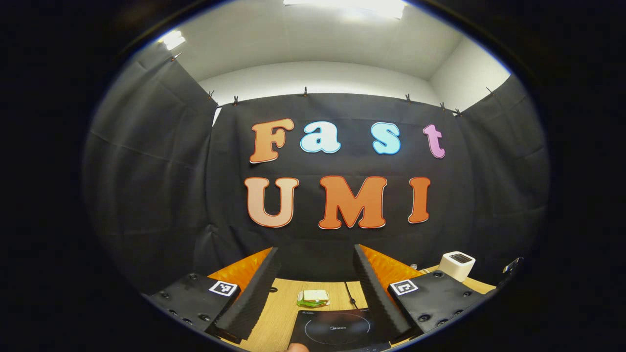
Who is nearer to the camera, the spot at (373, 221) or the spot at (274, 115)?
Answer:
the spot at (373, 221)
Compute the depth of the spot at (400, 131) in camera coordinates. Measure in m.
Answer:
0.818 m
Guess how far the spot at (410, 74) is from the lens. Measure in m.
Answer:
1.849 m
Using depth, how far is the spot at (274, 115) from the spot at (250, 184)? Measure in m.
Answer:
0.525 m
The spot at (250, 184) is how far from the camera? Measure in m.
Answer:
0.836 m
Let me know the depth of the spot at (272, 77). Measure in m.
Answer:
1.982 m
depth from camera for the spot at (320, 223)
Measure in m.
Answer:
0.782 m
